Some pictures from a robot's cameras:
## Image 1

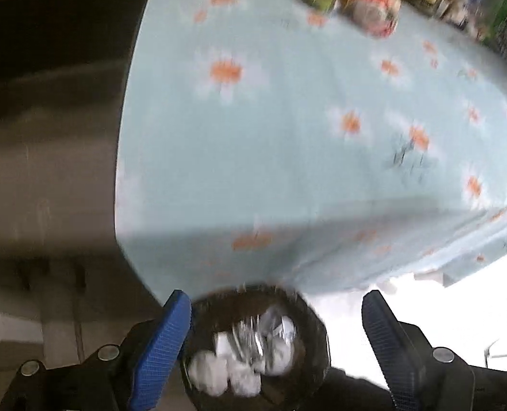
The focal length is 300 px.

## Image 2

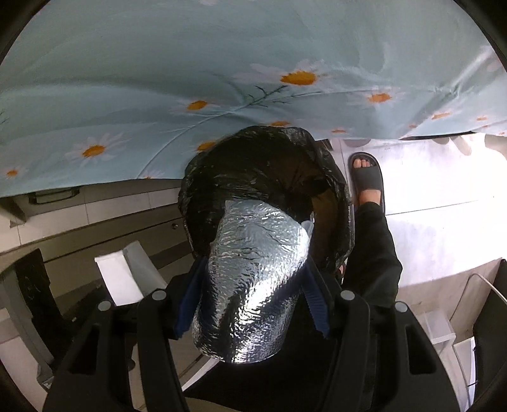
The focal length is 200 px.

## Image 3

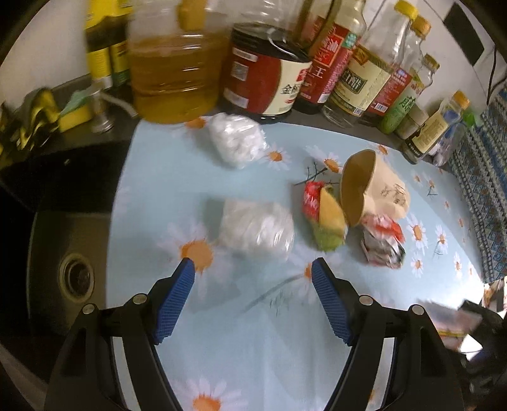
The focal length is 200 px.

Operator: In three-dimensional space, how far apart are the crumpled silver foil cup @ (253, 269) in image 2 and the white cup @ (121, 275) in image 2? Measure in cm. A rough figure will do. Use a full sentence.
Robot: The 3D distance between the crumpled silver foil cup @ (253, 269) in image 2 and the white cup @ (121, 275) in image 2 comes to 11 cm.
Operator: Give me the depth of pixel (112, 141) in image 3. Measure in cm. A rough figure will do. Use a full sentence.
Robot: The distance from the camera to pixel (112, 141) in image 3 is 18 cm.
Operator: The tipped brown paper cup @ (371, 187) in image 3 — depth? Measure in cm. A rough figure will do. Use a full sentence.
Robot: Relative to the camera, the tipped brown paper cup @ (371, 187) in image 3 sits at a depth of 16 cm.
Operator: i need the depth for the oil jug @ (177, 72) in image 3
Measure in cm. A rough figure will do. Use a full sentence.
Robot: In camera coordinates, the oil jug @ (177, 72) in image 3 has a depth of 15 cm.
